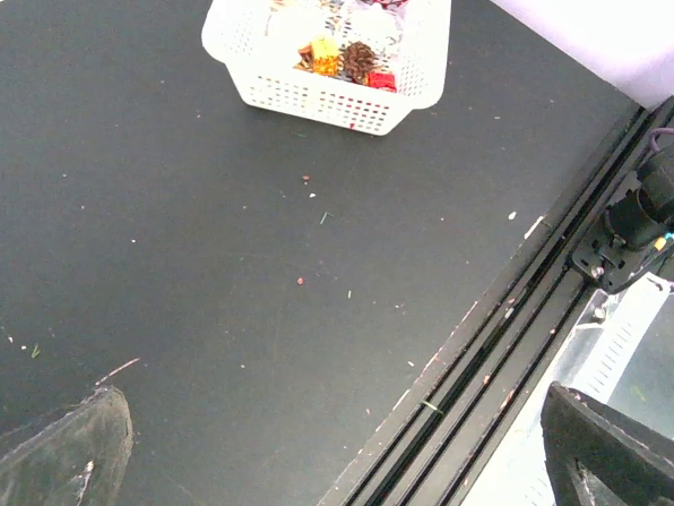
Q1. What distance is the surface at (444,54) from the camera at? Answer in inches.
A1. Its depth is about 20.1 inches.

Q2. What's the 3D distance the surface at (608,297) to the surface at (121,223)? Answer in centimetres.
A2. About 56.6 centimetres.

